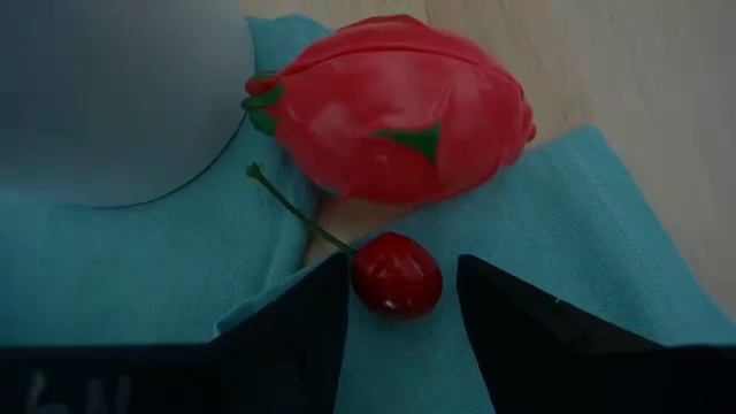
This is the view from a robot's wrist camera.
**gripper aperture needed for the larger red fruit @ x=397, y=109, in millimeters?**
51 millimeters

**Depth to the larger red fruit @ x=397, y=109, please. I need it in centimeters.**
8.0 centimeters

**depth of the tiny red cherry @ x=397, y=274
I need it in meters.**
0.094 meters

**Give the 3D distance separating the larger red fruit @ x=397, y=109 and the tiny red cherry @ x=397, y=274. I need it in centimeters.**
4.0 centimeters

